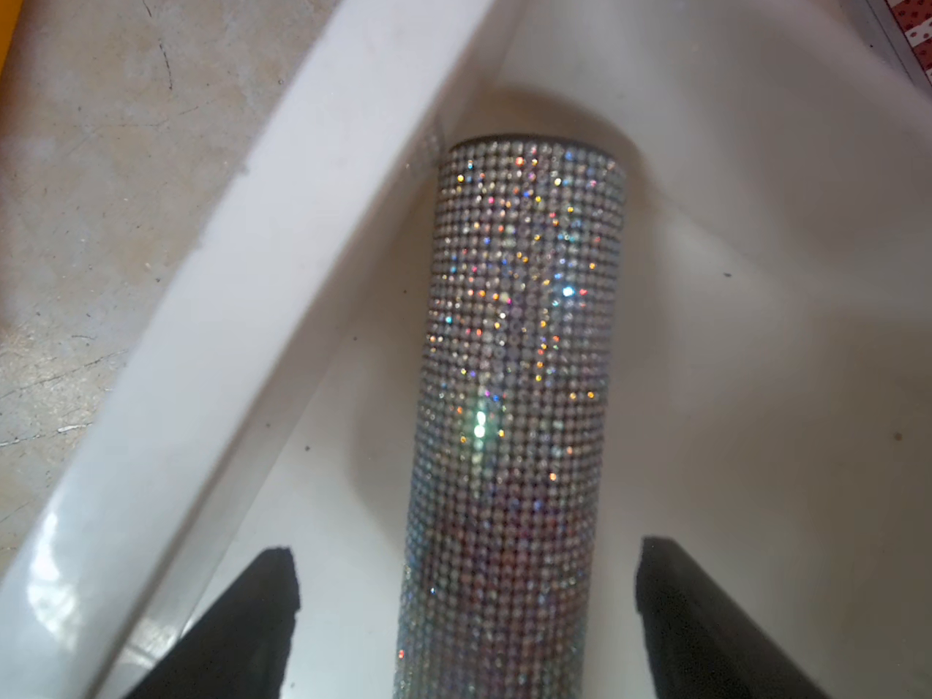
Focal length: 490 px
[request] To get my fingers lined up with the glittery microphone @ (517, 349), which way and how far do I move sideways? A rough figure will do.
[reply] 10 mm to the right
[request] how much left or right till im lined up with the pulled-out drawer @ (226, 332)
Options: 30 mm to the left | 30 mm to the right
[reply] 30 mm to the left
[request] Does the hand have to go higher or lower in its camera image to point at the glittery microphone?
Options: down | up
[reply] up
[request] How far does the TCP still need to travel forward to reach the level of the glittery microphone?
Options: 19 mm | 89 mm | 41 mm | 9 mm
[reply] 19 mm
